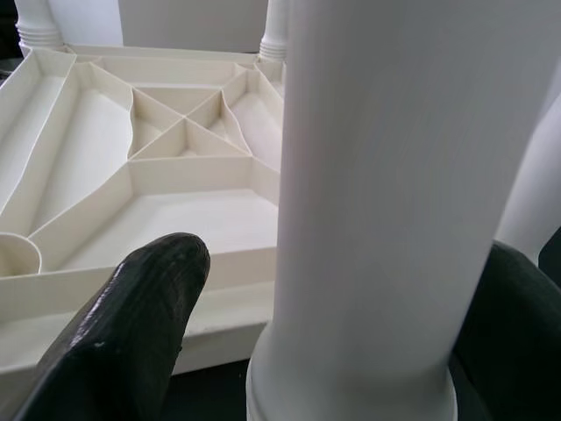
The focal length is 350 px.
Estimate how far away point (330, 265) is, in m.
0.062
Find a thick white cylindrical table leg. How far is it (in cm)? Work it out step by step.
Position in the image: (355, 258)
Endpoints: (280, 196), (498, 221)
Apparent size = √((498 - 280)² + (221 - 196)²) = 219 px
Physical size ≈ 3.8 cm
Distance from the camera = focal length · physical size / apparent size = 350 · 3.8 / 219 = 6.1 cm
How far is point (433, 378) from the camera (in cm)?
7.2
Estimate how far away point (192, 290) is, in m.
0.082
